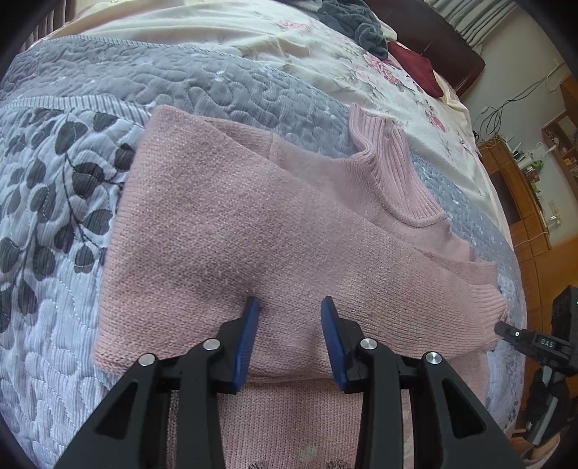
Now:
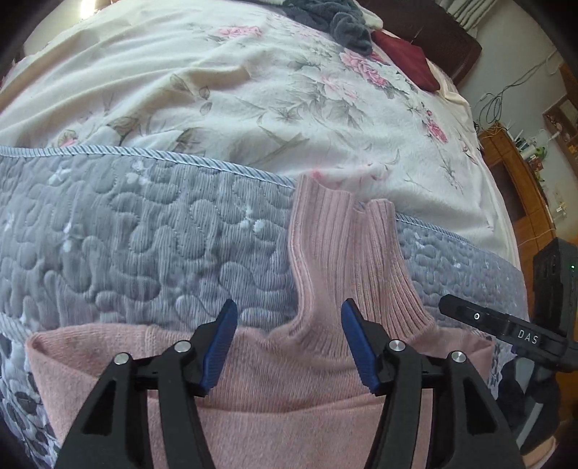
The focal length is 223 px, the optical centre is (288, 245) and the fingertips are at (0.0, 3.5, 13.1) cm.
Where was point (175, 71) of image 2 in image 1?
[269, 35]
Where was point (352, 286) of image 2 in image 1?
[388, 167]
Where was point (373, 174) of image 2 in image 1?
[393, 120]
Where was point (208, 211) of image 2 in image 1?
[308, 100]
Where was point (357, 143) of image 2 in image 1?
[380, 105]
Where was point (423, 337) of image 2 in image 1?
[439, 221]
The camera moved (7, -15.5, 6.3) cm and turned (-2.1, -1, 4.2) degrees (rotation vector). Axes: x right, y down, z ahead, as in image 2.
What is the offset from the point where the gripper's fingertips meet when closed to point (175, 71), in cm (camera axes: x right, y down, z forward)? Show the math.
Match in image 1: (269, 35)
Lens distortion: too large to triangulate
Estimated depth: about 15.9 cm
Right of the camera: about -12.1 cm
Down from the camera: about -18.6 cm
From the fingertips = (right, down, depth) - fingertips = (-12.1, -18.6, 15.9) - (0.0, 3.5, 13.1) = (-12.1, -22.1, 2.8) cm
Is that point where the fingertips would close? no
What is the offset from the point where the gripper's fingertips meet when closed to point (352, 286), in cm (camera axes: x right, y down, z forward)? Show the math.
Match in image 1: (388, 167)
Lens distortion: too large to triangulate
Estimated depth: about 18.5 cm
Right of the camera: about 5.5 cm
Down from the camera: about 3.6 cm
From the fingertips = (right, down, depth) - fingertips = (5.5, 3.6, 18.5) - (0.0, 3.5, 13.1) = (5.5, 0.1, 5.4) cm
Is that point where the fingertips would close? no
